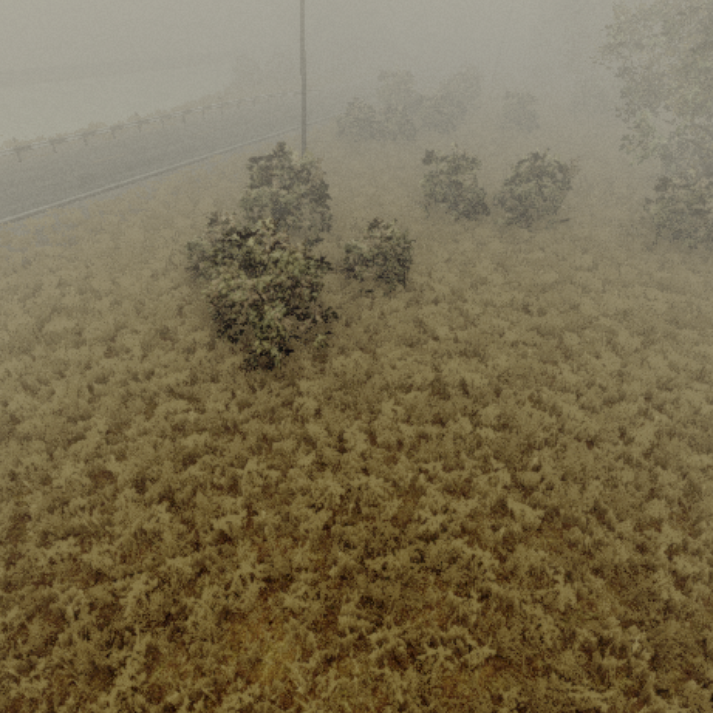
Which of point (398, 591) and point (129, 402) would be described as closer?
point (398, 591)

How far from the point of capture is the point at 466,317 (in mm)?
14681

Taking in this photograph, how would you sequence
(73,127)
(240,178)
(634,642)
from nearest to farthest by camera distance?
(634,642)
(240,178)
(73,127)

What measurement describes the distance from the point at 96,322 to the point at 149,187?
12246mm

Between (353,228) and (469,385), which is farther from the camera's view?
(353,228)

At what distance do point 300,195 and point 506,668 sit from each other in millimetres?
13823

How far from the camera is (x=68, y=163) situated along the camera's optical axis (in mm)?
25250

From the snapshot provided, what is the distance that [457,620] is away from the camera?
7.84 meters

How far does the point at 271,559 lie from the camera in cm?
831

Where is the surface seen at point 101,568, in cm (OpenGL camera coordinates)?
(-401, -328, -814)

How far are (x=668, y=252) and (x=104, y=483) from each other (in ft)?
62.9

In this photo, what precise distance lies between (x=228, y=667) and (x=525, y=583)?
4532mm

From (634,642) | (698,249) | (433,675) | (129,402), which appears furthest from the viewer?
(698,249)

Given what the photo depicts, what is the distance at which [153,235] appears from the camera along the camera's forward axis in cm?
1835

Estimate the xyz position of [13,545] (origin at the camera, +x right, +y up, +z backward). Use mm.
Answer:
(-5798, -3135, -8728)

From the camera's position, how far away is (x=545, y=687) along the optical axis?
23.5 feet

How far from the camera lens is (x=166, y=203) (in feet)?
68.7

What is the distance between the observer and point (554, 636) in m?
7.42

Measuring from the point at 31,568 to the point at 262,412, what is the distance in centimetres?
468

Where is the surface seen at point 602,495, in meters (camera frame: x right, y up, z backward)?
(4.70, -2.61, -9.67)
